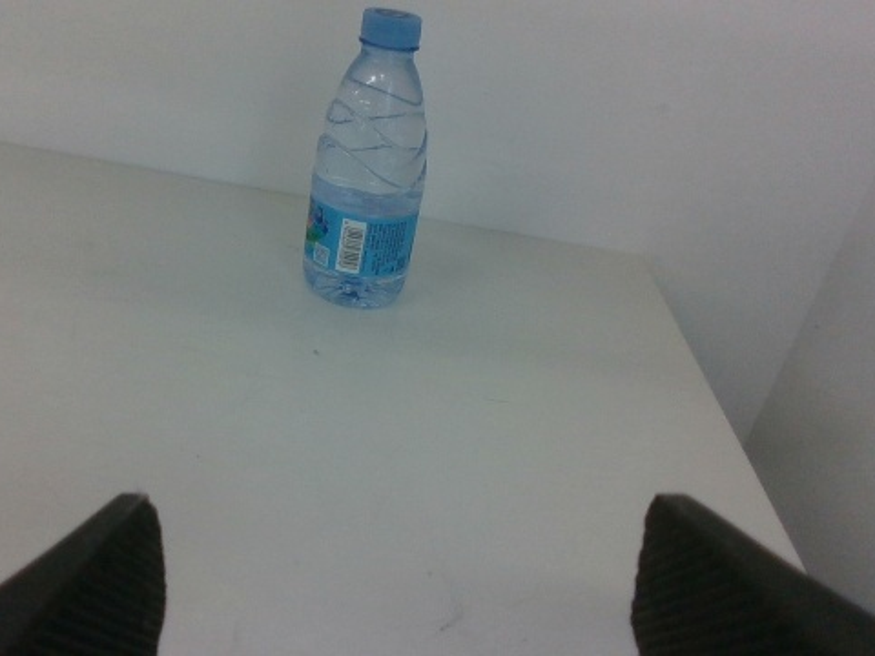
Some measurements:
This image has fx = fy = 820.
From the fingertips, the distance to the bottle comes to 14 inches.
